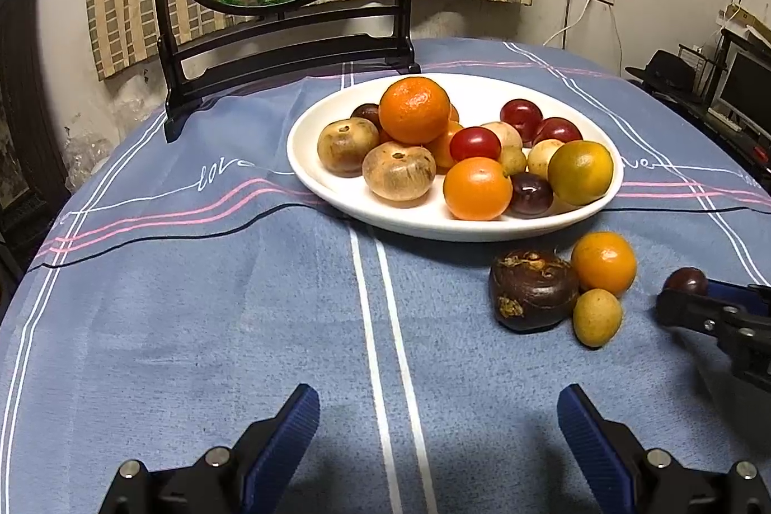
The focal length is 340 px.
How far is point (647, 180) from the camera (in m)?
0.259
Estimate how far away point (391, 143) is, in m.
0.203
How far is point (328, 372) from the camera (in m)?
0.145
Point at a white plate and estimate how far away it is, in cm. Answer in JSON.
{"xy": [479, 99], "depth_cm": 30.8}
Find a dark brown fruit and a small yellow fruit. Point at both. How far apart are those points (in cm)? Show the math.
Dark brown fruit: at (535, 288), depth ≈ 15.3 cm
Small yellow fruit: at (597, 311), depth ≈ 14.8 cm
Offset in the image plane ≈ 3.2 cm
Depth offset = 15.3 - 14.8 = 0.5 cm
Distance = √(offset in the image plane² + depth offset²) = √(3.2² + 0.5²) = 3.2 cm
